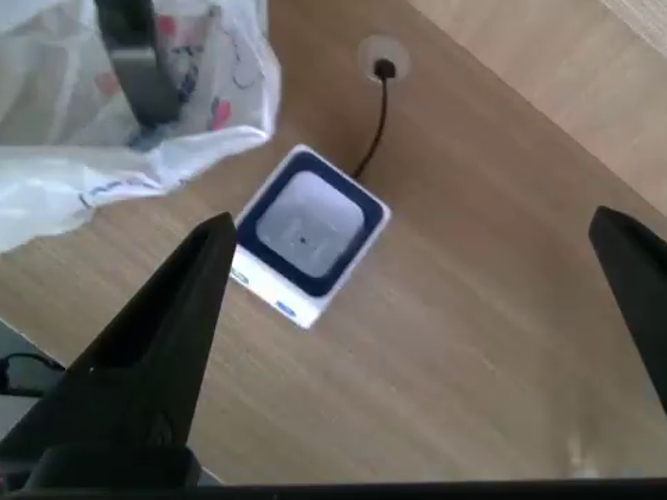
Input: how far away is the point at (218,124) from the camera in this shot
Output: around 0.350 m
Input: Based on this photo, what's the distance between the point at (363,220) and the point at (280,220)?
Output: around 0.064 m
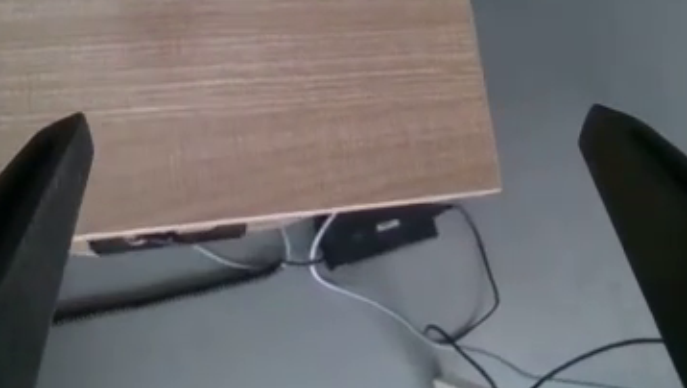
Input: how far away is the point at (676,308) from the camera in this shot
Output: around 0.101 m
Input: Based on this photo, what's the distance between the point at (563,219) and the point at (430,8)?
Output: around 0.998 m
